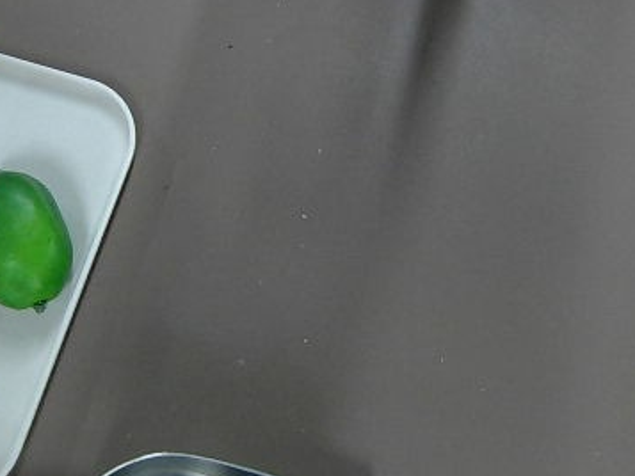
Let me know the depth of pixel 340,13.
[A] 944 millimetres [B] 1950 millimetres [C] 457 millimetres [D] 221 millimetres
[C]
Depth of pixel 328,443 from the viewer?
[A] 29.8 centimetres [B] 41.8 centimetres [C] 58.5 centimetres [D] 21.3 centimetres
[B]
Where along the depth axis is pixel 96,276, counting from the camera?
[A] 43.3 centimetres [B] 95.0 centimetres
[A]
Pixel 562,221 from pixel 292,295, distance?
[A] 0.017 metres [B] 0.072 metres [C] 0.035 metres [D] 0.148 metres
[D]
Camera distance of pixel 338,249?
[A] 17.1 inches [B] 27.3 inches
[A]
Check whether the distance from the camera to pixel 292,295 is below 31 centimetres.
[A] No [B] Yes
[A]
